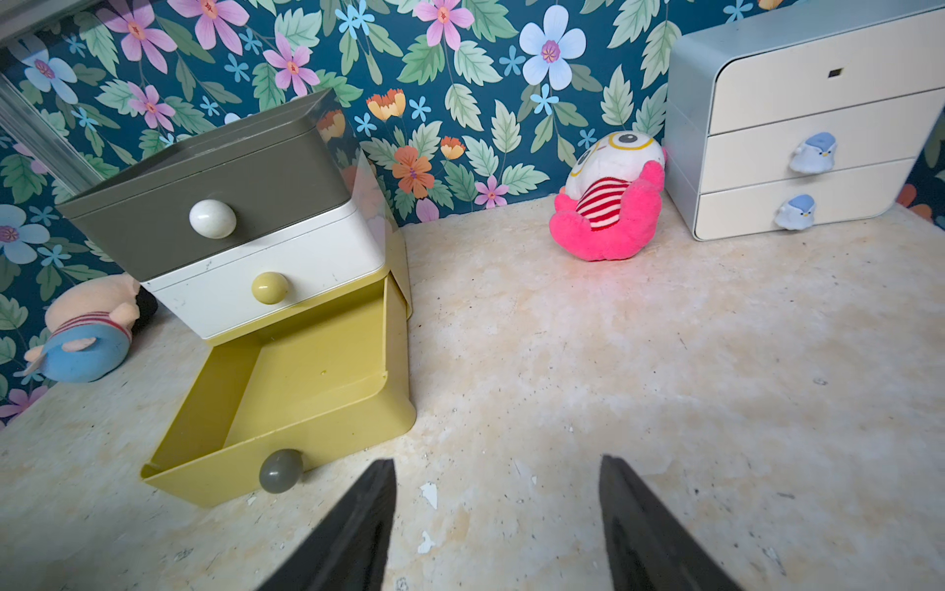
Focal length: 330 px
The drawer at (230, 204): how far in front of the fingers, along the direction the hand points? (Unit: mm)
208 mm

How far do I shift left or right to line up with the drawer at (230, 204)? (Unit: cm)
Left by 21.5 cm

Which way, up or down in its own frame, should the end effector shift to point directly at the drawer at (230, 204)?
Up

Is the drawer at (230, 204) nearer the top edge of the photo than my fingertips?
Yes

